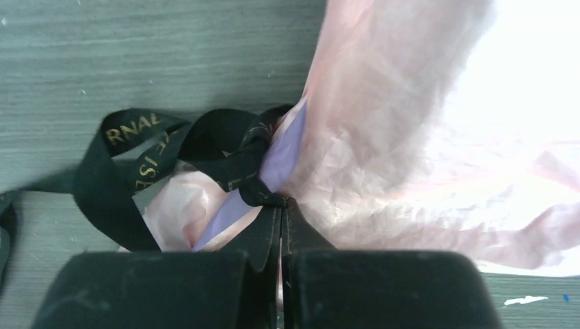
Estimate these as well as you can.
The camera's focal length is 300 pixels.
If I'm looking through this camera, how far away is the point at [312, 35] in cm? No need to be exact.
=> That's 16 cm.
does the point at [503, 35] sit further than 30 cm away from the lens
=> No.
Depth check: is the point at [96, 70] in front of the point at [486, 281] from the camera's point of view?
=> Yes.
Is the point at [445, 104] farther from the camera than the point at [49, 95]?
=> No.
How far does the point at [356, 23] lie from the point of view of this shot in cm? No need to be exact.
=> Close to 15 cm.
